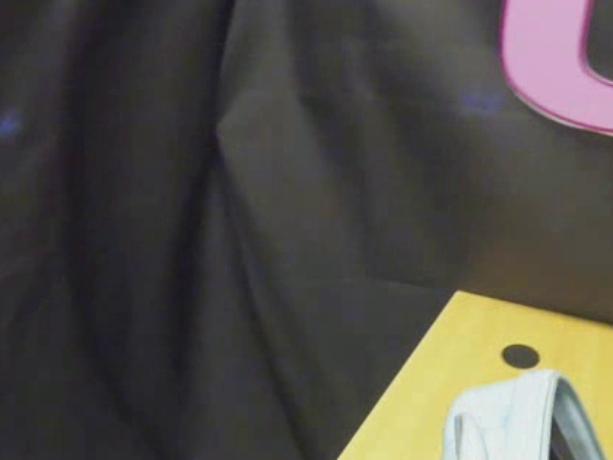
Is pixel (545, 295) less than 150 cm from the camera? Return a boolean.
True

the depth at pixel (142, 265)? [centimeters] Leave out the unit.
68.8

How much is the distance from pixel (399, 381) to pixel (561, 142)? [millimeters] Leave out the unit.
406

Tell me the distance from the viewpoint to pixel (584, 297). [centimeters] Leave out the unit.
58.9

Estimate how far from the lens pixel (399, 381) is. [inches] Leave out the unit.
21.7

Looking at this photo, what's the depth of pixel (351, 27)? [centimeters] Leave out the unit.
60.3

